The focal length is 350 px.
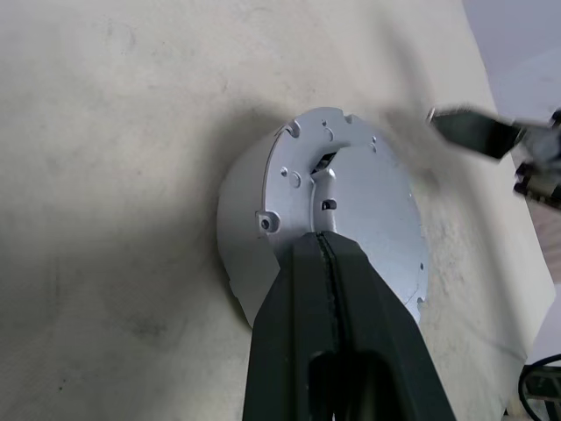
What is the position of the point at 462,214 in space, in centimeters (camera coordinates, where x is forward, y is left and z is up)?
(31.5, -16.7, -0.2)

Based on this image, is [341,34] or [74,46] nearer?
[74,46]

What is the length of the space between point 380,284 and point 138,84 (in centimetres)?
10.5

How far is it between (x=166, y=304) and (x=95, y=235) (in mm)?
30

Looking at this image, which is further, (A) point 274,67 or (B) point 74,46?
(A) point 274,67

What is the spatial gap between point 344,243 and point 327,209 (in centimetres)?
2.9

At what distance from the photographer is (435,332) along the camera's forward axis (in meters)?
0.23

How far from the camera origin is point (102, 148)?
4.19 inches

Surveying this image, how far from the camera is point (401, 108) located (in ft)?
0.91

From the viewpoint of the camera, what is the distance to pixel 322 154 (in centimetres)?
12.3

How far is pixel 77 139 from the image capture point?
10.2 centimetres

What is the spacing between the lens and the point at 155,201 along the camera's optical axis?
11.5cm

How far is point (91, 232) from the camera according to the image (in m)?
0.10

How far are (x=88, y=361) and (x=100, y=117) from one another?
0.07m

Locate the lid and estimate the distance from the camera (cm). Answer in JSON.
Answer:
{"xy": [351, 193], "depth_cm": 12.1}

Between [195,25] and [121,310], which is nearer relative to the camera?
[121,310]

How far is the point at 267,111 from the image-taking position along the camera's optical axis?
6.49 inches

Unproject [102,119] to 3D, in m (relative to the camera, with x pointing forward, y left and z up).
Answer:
(0.109, 0.056, 0.029)
